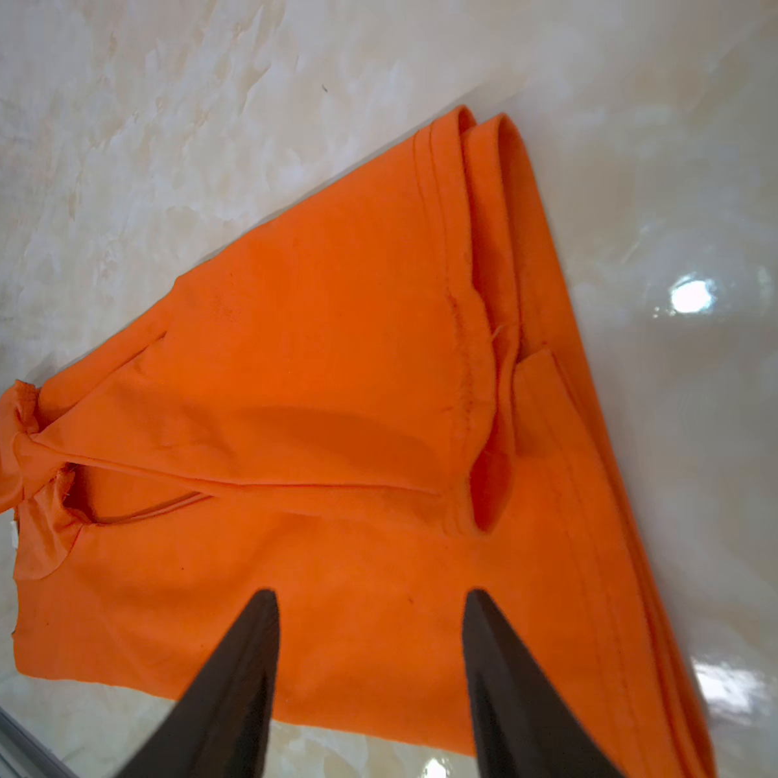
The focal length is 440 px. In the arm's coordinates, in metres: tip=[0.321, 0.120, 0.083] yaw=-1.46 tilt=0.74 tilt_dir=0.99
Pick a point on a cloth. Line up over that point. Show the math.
Cloth: pixel (332, 433)
Spot straight below the gripper: (474, 539)
Error right in the image ≈ -0.062 m
Error up in the image ≈ 0.027 m
Image right, in the arm's axes = (cos(yaw), sin(yaw)) = (cos(-1.46), sin(-1.46)) = (0.111, -0.994)
Image up, in the arm's axes = (-sin(yaw), cos(yaw)) = (0.994, 0.111)
Move = error right × image right + error up × image up = -0.062 × (0.111, -0.994) + 0.027 × (0.994, 0.111) = (0.020, 0.065) m
Target = tip + move = (0.321, 0.120) + (0.020, 0.065) = (0.341, 0.185) m
Distance to move = √(0.020² + 0.065²) = 0.068 m
Lined up already (within 0.02 m)? 0.068 ≥ 0.02, so no
